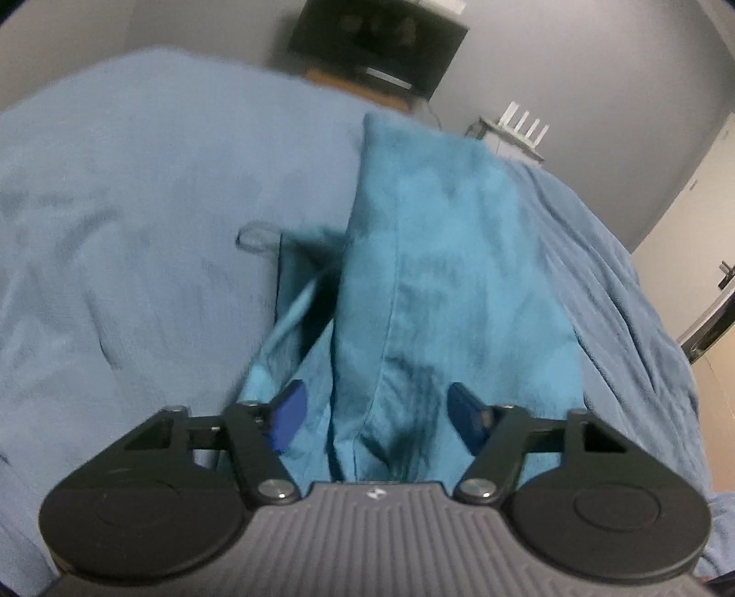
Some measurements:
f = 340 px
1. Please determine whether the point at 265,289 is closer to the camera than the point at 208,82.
Yes
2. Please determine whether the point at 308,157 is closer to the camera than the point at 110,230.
No
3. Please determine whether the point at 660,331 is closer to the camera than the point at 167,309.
No
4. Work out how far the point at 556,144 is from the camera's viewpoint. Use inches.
About 68.4 in from the camera.
